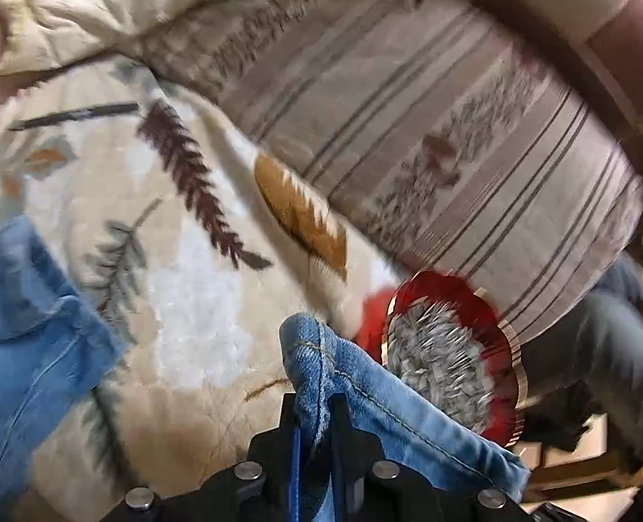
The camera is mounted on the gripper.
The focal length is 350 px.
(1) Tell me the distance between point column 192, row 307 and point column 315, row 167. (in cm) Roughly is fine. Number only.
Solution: 20
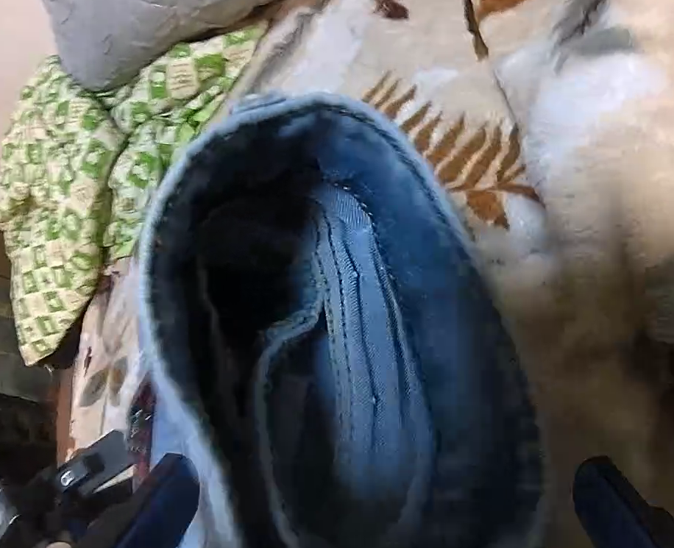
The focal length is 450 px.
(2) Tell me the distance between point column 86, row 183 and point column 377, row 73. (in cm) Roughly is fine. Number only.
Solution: 43
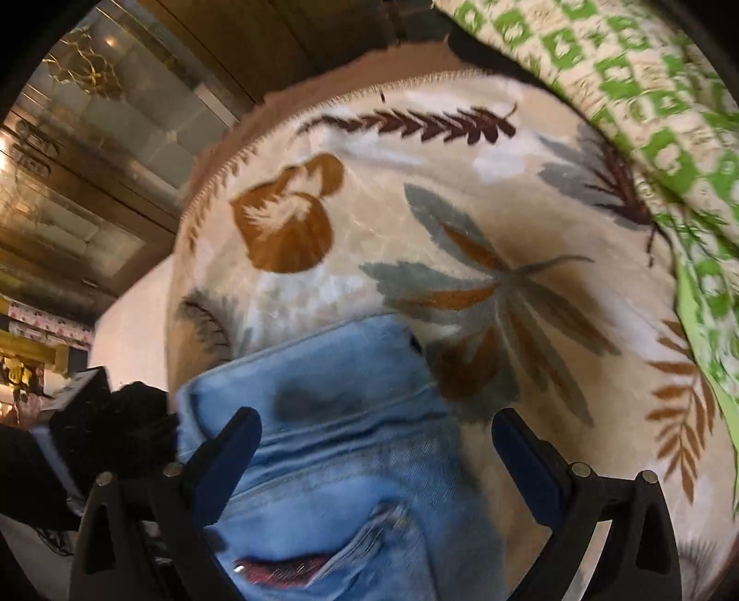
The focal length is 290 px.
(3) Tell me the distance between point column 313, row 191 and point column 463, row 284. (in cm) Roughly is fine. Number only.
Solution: 12
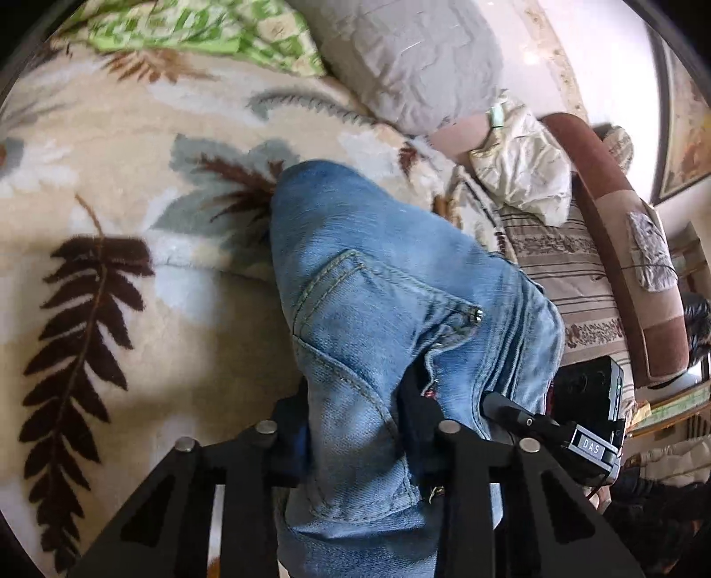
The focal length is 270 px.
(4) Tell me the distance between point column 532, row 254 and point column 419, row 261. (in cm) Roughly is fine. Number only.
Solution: 67
